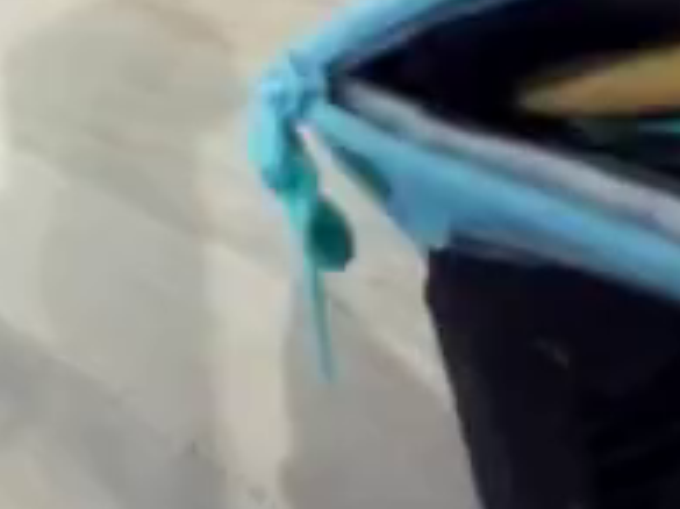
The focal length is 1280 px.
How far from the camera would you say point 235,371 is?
30.1cm

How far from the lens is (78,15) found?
1.103ft

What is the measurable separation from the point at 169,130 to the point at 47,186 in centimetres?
4.4

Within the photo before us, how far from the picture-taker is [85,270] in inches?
12.94

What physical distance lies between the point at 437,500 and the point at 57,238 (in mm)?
126

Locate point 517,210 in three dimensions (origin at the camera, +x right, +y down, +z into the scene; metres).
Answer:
(0.025, -0.007, 0.191)

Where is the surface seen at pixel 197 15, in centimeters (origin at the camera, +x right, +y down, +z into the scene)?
(-3.6, -6.0, 31.3)

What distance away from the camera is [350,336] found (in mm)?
285

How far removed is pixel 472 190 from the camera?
19.3 cm

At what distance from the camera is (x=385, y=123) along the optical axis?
7.78 inches

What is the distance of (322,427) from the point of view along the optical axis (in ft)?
0.94

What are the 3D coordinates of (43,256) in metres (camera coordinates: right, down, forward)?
(-0.080, 0.001, 0.337)

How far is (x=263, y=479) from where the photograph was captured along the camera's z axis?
29.5 centimetres

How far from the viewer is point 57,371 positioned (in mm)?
332

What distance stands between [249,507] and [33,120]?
123mm

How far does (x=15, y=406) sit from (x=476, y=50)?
0.18m
